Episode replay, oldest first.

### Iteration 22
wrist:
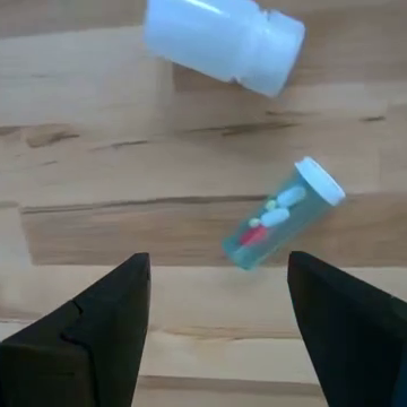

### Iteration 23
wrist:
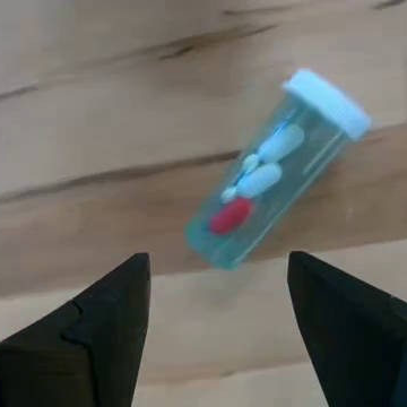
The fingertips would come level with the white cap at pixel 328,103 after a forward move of 2.0cm.
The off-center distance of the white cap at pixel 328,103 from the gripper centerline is 3.2cm to the right.
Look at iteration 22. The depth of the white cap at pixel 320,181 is 16.9cm.
